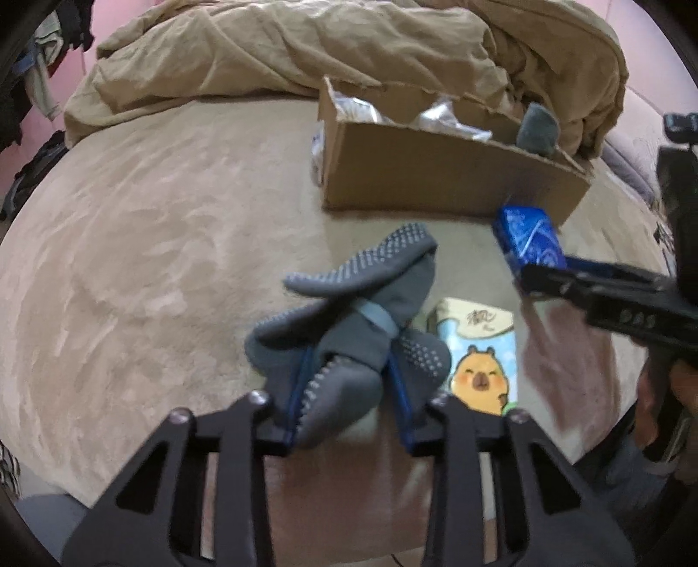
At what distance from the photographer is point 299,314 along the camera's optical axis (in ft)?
0.377

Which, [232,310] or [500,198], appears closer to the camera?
[232,310]

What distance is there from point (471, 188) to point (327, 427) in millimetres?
173

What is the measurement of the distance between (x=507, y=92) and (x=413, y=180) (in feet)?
1.334

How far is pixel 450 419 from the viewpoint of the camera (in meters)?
0.068

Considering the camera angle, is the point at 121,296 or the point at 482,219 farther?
the point at 482,219

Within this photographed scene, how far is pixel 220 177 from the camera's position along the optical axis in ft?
0.626

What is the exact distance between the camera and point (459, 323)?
11.9 centimetres

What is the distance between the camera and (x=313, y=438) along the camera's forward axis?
84 millimetres

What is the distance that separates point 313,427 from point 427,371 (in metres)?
0.049

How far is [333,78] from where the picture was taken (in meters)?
0.188

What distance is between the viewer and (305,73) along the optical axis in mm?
285

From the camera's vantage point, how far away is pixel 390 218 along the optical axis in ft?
0.584

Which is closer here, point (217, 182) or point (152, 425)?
point (152, 425)

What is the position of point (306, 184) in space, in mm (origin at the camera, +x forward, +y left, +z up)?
(193, 31, 74)

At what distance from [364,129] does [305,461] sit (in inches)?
6.47

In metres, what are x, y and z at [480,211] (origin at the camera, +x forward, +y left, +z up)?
(0.190, -0.107, 0.056)

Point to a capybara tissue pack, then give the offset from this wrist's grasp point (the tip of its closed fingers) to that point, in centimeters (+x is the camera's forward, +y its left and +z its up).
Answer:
(480, 353), offset (-2.0, -6.3, 0.1)
